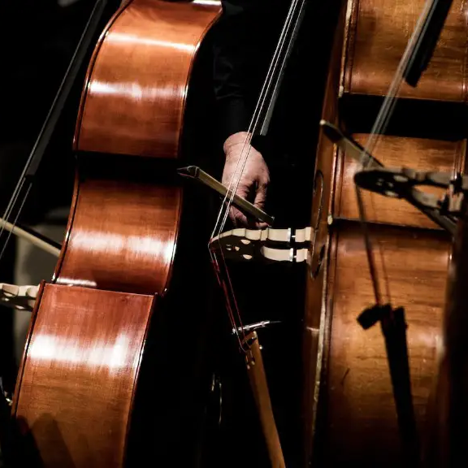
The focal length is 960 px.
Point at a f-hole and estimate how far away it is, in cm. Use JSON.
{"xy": [317, 226], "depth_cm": 162.7}
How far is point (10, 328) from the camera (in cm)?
258.8
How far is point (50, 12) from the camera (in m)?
2.47
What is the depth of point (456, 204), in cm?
124.8
